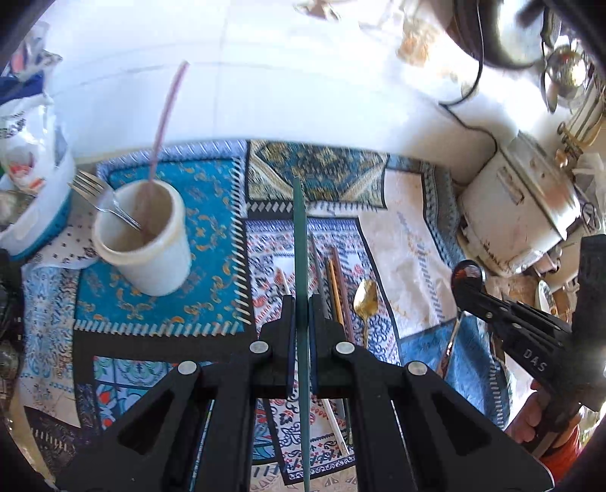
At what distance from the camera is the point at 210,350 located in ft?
0.67

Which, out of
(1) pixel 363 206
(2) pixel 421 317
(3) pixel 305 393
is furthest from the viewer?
(1) pixel 363 206

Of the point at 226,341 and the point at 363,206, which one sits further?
the point at 363,206

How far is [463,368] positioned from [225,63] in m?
0.53

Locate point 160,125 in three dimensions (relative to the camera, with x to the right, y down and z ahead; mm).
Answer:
(-198, -164, 245)

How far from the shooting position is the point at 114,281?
0.20 metres

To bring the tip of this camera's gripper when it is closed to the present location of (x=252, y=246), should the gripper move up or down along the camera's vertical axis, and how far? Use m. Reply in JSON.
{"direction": "up", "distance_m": 0.032}

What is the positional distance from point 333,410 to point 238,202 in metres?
0.29

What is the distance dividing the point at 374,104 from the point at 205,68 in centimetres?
23.9

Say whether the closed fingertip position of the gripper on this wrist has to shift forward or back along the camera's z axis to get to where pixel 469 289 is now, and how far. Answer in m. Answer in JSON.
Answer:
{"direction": "forward", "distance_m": 0.025}

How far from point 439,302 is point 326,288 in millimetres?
196

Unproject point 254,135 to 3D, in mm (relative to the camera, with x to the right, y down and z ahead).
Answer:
(-71, -157, 306)

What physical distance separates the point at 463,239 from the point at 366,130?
320 mm

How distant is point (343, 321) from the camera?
0.26 meters

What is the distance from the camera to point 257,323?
0.771ft

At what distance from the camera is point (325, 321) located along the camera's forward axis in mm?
94

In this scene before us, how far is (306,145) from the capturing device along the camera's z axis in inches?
12.88

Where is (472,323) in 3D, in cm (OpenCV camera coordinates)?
(29.1, 13.7, 30.7)

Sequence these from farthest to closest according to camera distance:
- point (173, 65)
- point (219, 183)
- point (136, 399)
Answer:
1. point (219, 183)
2. point (173, 65)
3. point (136, 399)

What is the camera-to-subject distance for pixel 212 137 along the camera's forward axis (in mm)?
290

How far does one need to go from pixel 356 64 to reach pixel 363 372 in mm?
324

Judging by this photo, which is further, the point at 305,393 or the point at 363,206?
the point at 363,206

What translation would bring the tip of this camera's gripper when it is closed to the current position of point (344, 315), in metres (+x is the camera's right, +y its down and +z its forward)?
(0.049, 0.051, 0.136)

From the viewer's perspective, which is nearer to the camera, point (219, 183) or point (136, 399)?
point (136, 399)

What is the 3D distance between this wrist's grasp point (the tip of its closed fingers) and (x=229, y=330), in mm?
132

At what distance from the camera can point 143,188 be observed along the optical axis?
7.04 inches

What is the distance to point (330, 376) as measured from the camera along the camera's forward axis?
0.07 m
